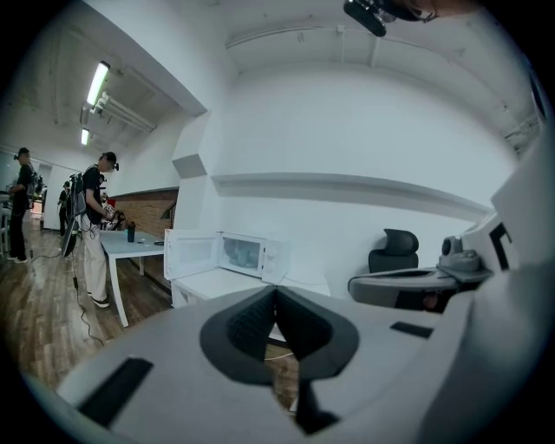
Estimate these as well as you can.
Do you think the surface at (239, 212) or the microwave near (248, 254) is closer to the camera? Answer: microwave near (248, 254)
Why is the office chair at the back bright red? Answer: The office chair isn't red; it's black.
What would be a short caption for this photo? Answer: Gripper's fisheye view of a workroom
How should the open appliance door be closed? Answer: Swing it gently shut on its hinge
